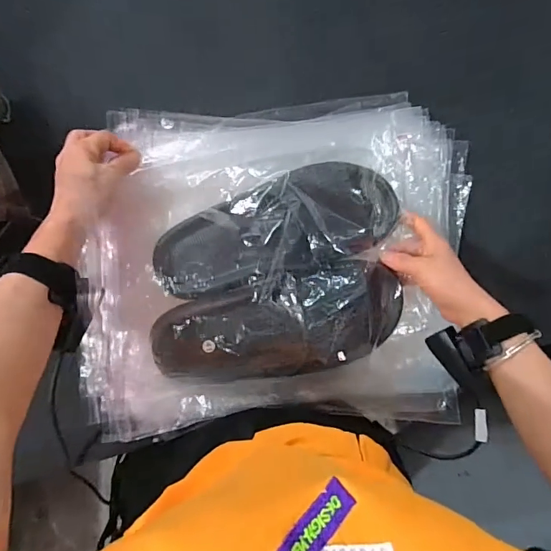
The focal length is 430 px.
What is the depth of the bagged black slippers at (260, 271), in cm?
43.8
